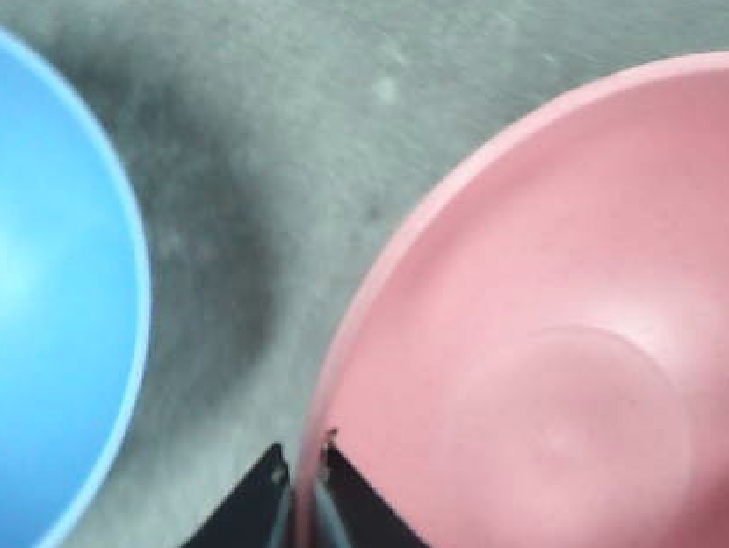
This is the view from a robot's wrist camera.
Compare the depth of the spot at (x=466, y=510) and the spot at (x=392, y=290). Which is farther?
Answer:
spot at (x=466, y=510)
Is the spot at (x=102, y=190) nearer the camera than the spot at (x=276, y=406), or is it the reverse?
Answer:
spot at (x=102, y=190)
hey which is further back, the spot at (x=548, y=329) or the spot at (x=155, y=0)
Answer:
spot at (x=155, y=0)
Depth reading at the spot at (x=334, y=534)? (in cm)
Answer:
9.7
